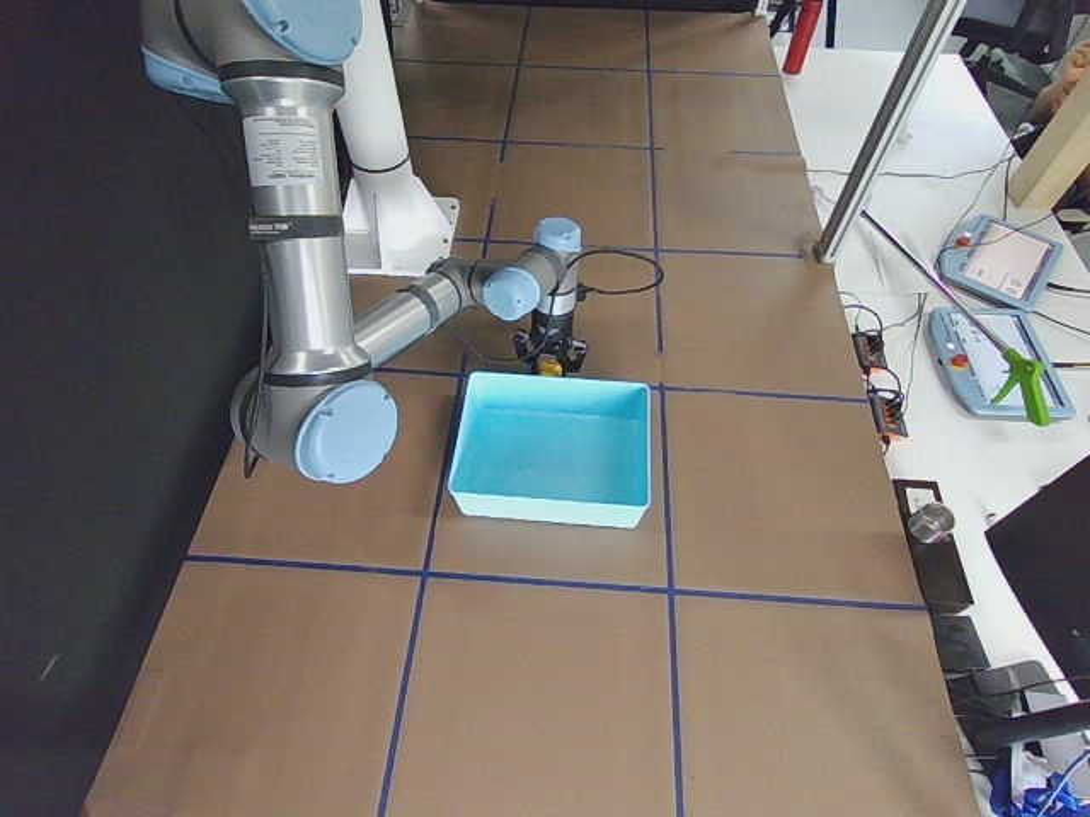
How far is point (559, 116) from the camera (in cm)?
178.4
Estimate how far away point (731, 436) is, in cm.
118.0
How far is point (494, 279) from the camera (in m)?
0.927
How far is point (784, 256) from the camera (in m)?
1.454
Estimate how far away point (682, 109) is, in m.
1.801
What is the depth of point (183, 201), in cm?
108.4
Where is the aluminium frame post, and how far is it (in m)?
(935, 28), 1.018 m
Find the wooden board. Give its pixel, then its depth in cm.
(1063, 155), 159.2 cm
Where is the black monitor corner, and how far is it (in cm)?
(1041, 545), 90.1 cm
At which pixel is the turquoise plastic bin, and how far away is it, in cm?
(561, 450), 114.9 cm
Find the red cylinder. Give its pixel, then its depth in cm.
(804, 29), 201.2 cm
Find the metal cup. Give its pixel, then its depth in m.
(932, 521), 1.093 m
